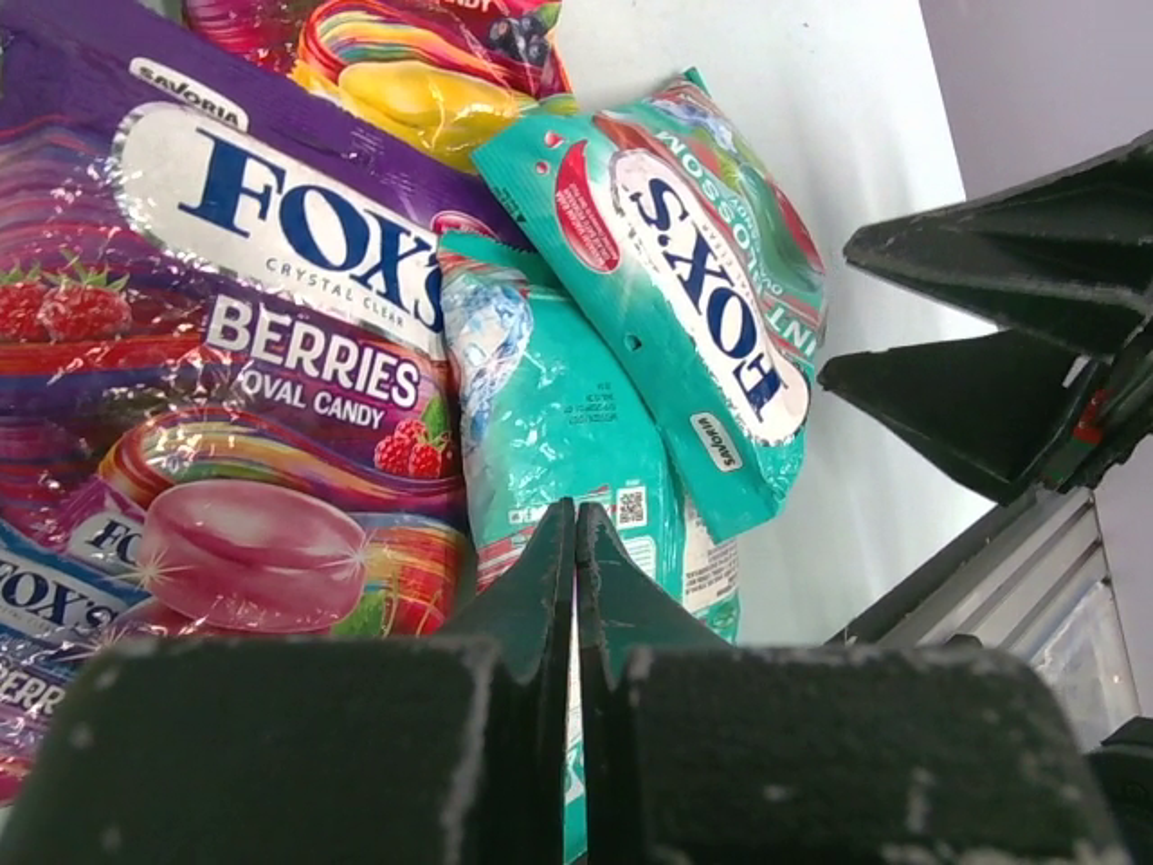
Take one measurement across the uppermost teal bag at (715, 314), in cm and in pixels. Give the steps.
Physical span ≈ 12.0 cm
Edges: (588, 114), (803, 451)
Span in pixels = √((803 - 588)² + (451 - 114)²) = 400 px
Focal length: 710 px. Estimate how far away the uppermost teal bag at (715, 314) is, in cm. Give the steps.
Distance from the camera = focal length · physical span / span in pixels = 710 · 12.0 / 400 = 21.3 cm
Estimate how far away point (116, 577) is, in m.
0.133
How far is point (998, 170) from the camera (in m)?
0.493
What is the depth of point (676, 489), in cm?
22.7
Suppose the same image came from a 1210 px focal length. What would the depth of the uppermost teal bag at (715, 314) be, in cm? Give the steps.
Distance from the camera = focal length · physical span / span in pixels = 1210 · 12.0 / 400 = 36.3 cm
